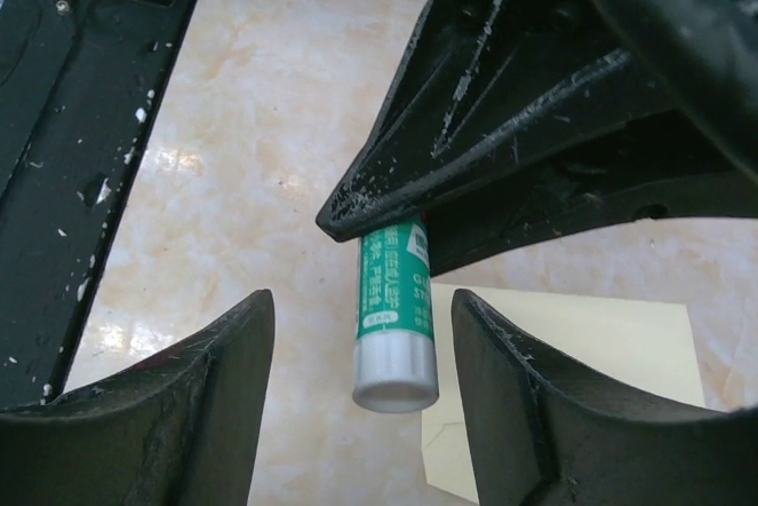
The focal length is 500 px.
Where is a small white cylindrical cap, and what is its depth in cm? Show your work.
Position in the image: (395, 388)
Opposite edges: (356, 371), (436, 371)
Span in pixels = 436 - 356 = 80 px
Actual span ≈ 1.8 cm
Distance from the camera = focal length * actual span / span in pixels = 500 * 1.8 / 80 = 11.2 cm
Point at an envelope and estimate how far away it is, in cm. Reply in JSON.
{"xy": [627, 337], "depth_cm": 37.0}
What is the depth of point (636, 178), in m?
0.125
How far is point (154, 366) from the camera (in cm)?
8.9
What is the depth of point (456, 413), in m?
0.321
